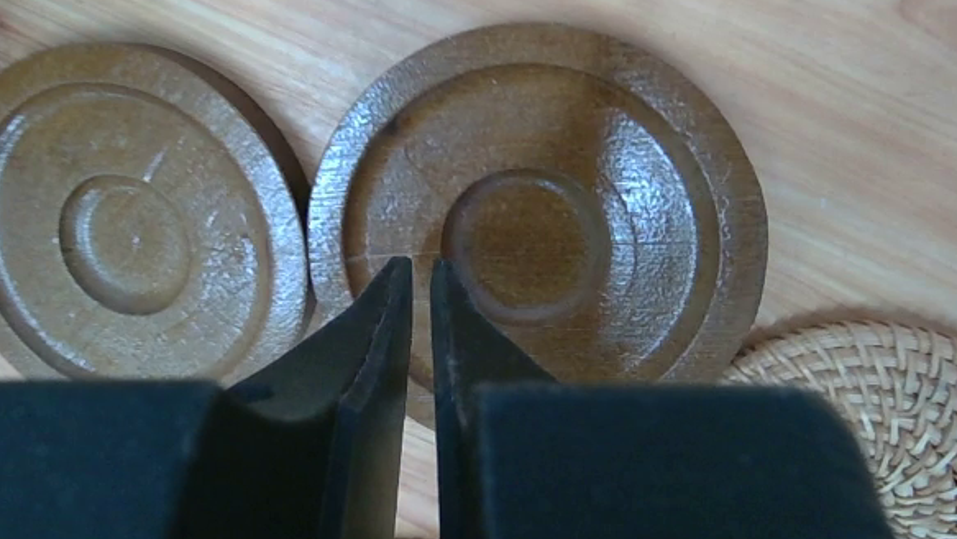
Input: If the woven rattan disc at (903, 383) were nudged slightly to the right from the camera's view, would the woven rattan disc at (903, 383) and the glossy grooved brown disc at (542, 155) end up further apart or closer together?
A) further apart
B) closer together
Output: A)
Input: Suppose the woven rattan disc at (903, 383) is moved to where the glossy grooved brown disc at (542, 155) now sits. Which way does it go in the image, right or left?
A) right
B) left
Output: B)
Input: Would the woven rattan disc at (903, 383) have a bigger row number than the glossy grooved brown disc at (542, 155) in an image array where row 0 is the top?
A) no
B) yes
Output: B)
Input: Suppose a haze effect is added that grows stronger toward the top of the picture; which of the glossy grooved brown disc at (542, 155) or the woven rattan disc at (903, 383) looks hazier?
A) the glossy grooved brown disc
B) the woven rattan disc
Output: A)
